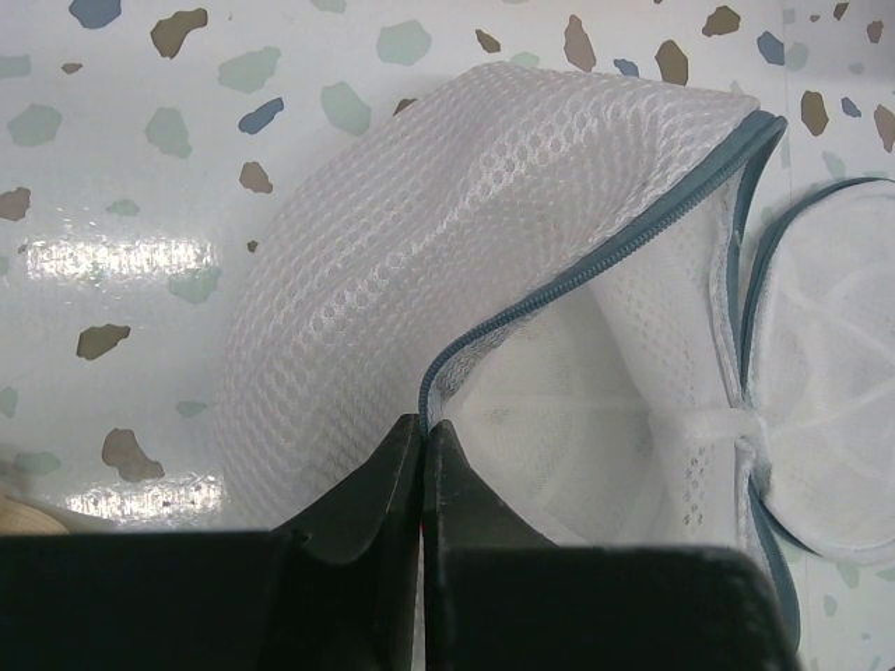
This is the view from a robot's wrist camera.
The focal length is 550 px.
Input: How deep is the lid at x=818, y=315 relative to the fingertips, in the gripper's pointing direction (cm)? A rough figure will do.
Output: 8 centimeters or so.
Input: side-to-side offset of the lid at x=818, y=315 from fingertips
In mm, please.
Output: Around 160 millimeters to the right.
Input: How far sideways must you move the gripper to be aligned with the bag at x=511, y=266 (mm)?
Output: For the bag at x=511, y=266: 24 millimeters to the right.
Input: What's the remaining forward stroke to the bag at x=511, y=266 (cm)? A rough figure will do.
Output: 4 centimeters in the pointing direction.
